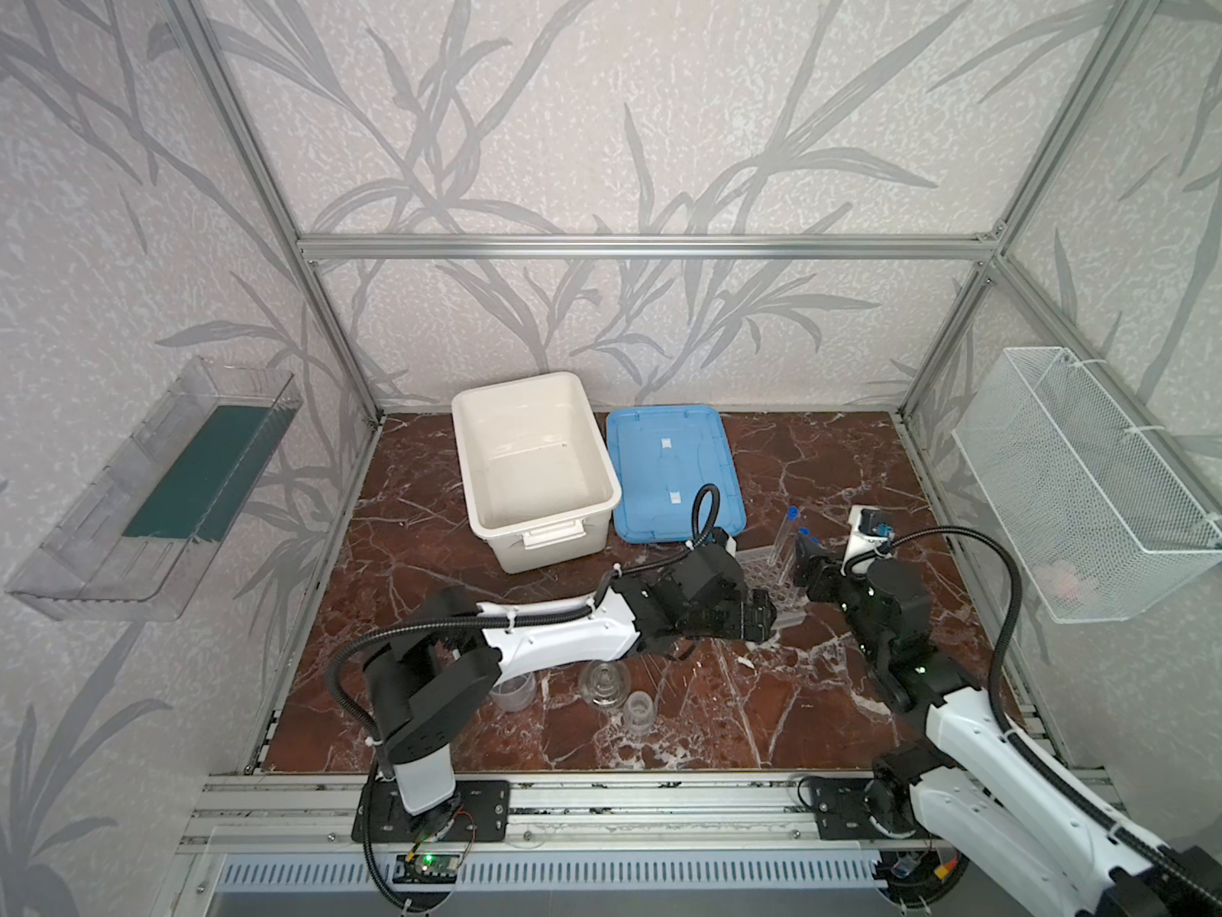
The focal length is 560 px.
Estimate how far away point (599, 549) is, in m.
1.000
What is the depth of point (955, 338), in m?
1.094
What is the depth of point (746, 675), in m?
0.874
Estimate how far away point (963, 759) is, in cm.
55.1
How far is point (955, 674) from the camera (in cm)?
59.5
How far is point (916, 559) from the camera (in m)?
1.010
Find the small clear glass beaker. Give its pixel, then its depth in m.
(640, 720), 0.822 m
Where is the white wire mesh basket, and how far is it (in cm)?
(1098, 517), 64.5 cm
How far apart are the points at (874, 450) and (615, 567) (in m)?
0.760
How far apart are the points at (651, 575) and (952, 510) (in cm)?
78.0
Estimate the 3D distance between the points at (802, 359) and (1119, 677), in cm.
72.4
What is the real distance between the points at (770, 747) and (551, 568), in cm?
44.2
